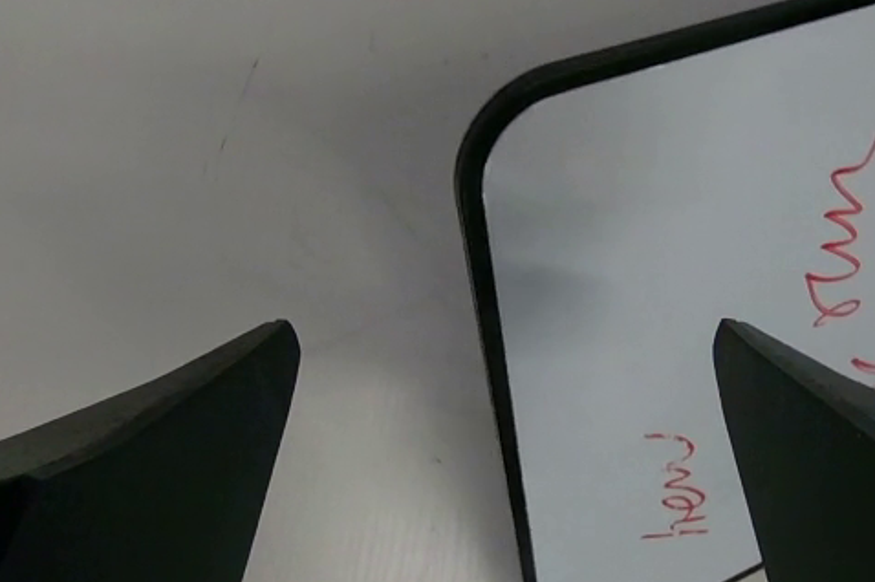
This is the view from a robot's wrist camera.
**How far am I from the whiteboard at (859, 180), measured at the fingertips, in inches?**
5.3

